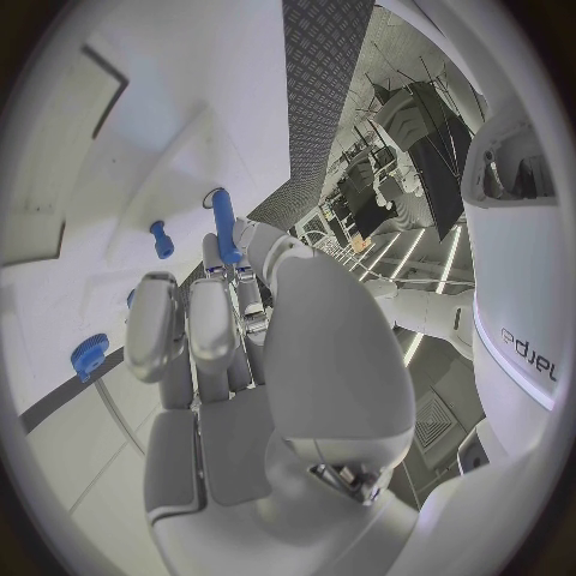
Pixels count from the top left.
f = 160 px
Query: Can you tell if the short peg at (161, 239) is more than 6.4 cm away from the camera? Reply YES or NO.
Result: YES
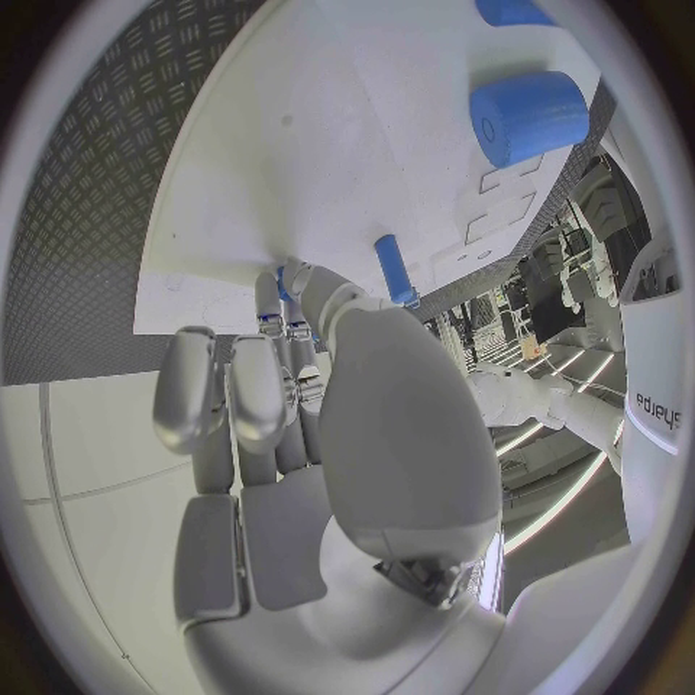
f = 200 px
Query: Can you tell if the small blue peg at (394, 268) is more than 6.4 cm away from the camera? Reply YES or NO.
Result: YES
